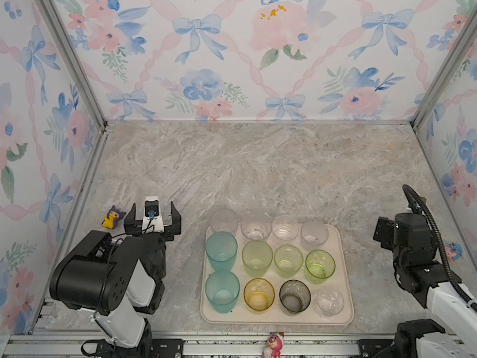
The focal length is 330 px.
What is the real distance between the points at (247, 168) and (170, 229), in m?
0.381
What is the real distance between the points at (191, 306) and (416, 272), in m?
0.526
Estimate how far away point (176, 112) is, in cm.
124.8
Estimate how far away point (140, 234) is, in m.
0.810
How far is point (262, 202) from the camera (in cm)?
103.2
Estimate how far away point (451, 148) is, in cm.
109.6
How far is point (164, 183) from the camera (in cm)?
107.4
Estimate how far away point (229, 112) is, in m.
1.257
